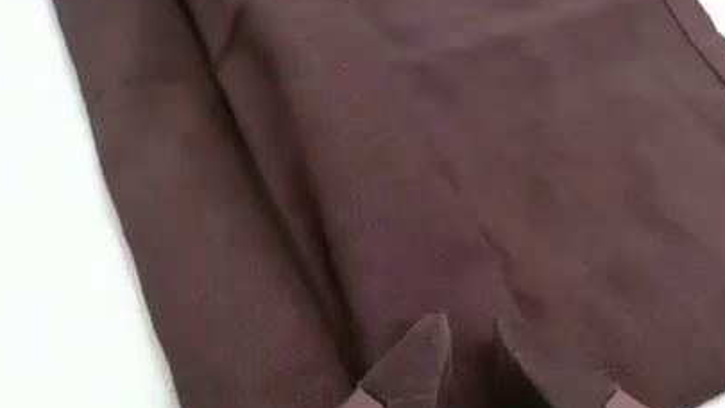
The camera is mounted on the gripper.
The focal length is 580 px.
the spot at (67, 263) distance from lens = 0.131 meters
depth reading for the spot at (570, 265) = 0.127 meters
the spot at (629, 312) depth value = 0.121 meters
dist the spot at (570, 265) to the spot at (174, 301) = 0.087 meters
the spot at (307, 192) distance from viewpoint = 0.132 meters
